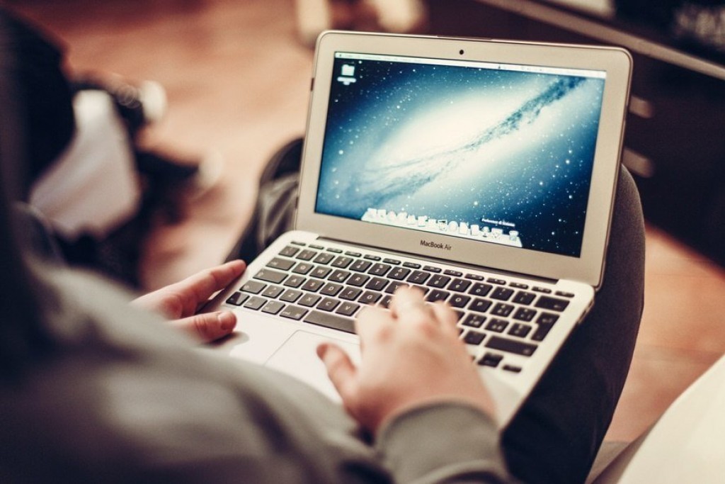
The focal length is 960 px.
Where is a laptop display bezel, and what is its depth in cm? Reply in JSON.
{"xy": [452, 243], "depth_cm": 89.9}
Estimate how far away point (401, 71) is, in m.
0.920
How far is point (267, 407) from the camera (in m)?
0.568
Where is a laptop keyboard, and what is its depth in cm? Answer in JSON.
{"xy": [377, 282], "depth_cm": 88.2}
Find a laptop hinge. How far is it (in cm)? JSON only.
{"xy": [442, 262], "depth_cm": 90.4}
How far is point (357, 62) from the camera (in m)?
0.937
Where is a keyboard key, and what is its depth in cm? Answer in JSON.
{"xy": [511, 346], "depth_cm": 77.9}
